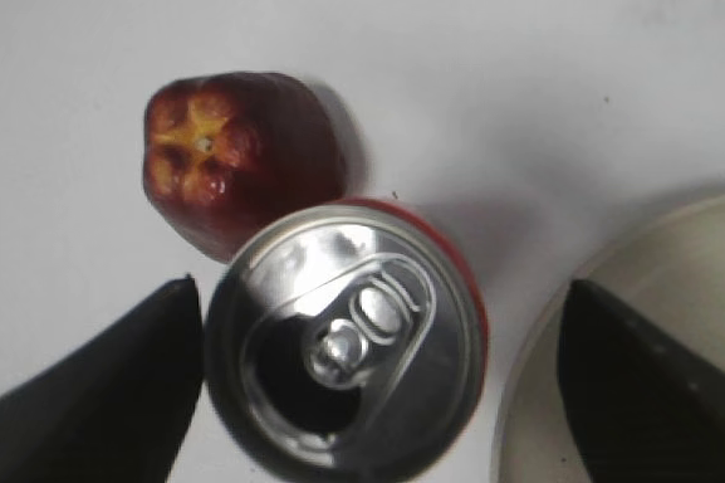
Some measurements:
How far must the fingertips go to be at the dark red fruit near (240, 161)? The separation between the fingertips and the dark red fruit near (240, 161) measures 0.088 m.
